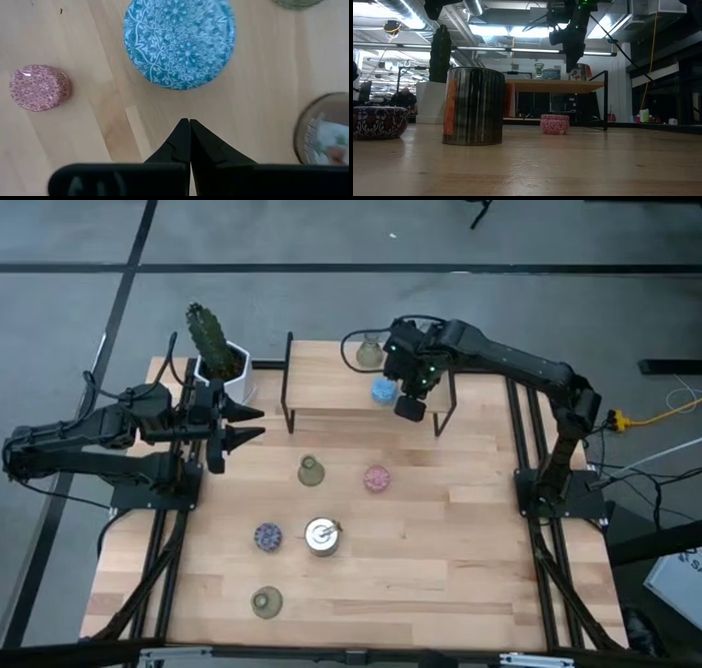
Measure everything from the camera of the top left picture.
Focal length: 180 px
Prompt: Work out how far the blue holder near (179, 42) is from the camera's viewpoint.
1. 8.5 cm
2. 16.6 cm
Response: 1

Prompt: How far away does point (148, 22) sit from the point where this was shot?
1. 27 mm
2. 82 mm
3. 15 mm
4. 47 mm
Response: 2

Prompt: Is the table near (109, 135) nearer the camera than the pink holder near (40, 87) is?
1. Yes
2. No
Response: 2

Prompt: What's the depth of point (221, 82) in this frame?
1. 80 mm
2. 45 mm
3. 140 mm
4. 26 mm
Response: 3

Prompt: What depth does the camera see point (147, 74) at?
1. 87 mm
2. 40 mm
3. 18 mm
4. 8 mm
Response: 1

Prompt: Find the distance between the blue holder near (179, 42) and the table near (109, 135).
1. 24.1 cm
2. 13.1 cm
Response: 1

